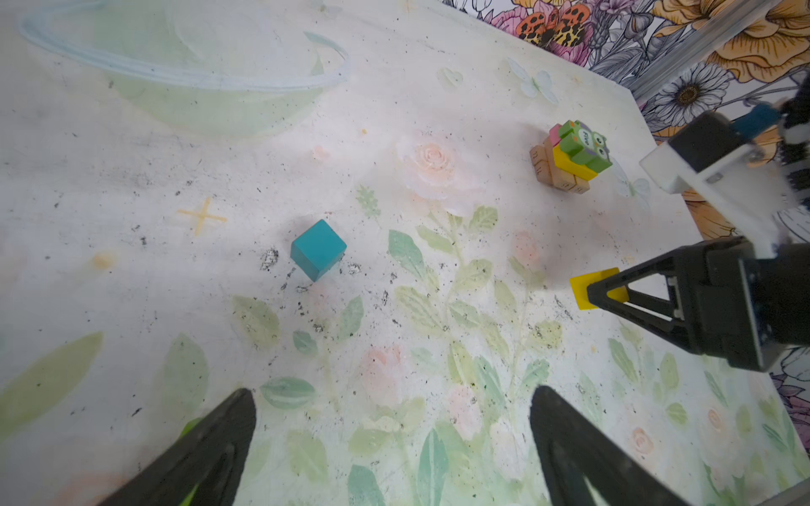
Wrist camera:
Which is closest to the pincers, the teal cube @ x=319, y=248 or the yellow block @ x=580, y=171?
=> The teal cube.
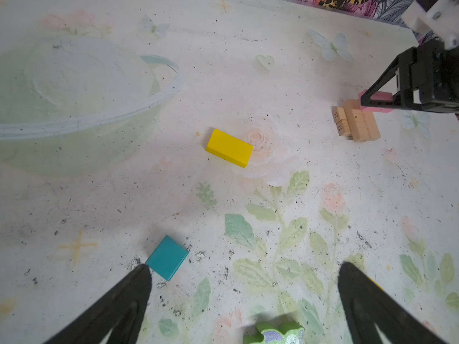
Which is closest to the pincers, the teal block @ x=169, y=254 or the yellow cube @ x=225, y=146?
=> The teal block.
